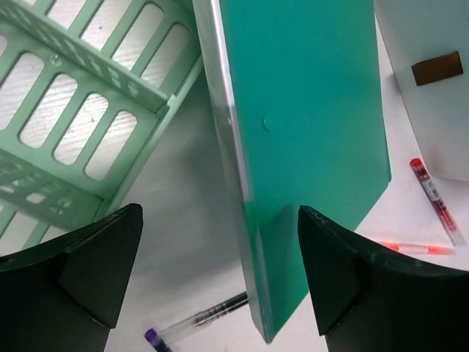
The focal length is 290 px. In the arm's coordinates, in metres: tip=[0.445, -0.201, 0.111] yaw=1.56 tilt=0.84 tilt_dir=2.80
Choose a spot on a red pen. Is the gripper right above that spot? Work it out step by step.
Red pen: pixel (448, 223)
Where the gripper would land: (182, 187)
Gap right in the image ~ 0.324 m
Gap up in the image ~ -0.057 m
Image right, in the arm's axes = (cos(yaw), sin(yaw)) = (cos(1.56), sin(1.56)) = (0.011, 1.000)
Image up, in the arm's axes = (-sin(yaw), cos(yaw)) = (-1.000, 0.011)
Move = gap right * image right + gap up * image up = 0.324 * (0.011, 1.000) + (-0.057) * (-1.000, 0.011) = (0.061, 0.323) m
New position = tip + move = (0.445, -0.201) + (0.061, 0.323) = (0.506, 0.122) m
Distance to move = sqrt(0.061**2 + 0.323**2) = 0.329 m
Lined up (within 0.02 m)? 0.329 >= 0.02, so no
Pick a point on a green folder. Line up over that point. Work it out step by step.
Green folder: pixel (306, 125)
Where the gripper would land: (182, 187)
Gap right in the image ~ 0.054 m
Gap up in the image ~ 0.046 m
Image right, in the arm's axes = (cos(yaw), sin(yaw)) = (cos(1.56), sin(1.56)) = (0.011, 1.000)
Image up, in the arm's axes = (-sin(yaw), cos(yaw)) = (-1.000, 0.011)
Move = gap right * image right + gap up * image up = 0.054 * (0.011, 1.000) + 0.046 * (-1.000, 0.011) = (-0.045, 0.055) m
New position = tip + move = (0.445, -0.201) + (-0.045, 0.055) = (0.400, -0.146) m
Distance to move = sqrt((-0.045)**2 + 0.055**2) = 0.071 m
Already lined up (within 0.02 m)? 0.071 >= 0.02, so no
